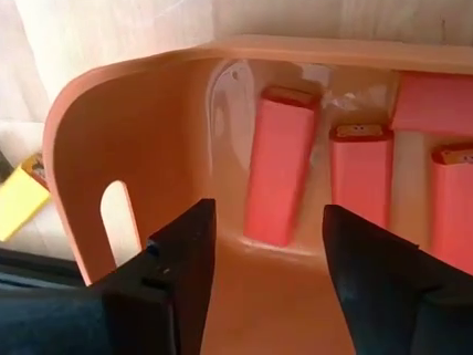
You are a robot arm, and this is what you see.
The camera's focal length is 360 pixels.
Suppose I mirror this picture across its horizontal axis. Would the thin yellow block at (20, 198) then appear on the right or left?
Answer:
Left
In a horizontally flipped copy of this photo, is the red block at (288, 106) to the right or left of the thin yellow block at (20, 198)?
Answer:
Left
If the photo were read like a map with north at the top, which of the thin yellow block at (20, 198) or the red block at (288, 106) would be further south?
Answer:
The thin yellow block
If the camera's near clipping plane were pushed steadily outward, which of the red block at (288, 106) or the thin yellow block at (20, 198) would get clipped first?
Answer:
The red block
